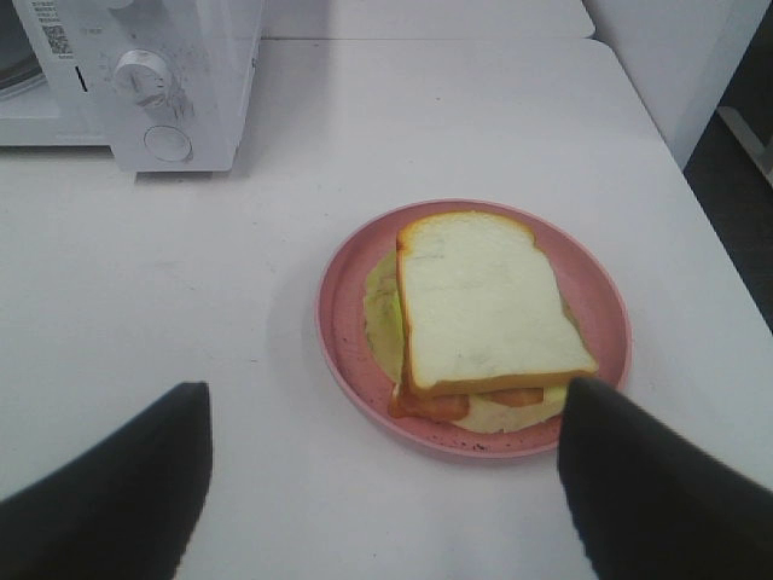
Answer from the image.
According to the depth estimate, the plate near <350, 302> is 0.432 metres from the camera.
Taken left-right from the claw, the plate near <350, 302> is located 0.019 metres to the left.
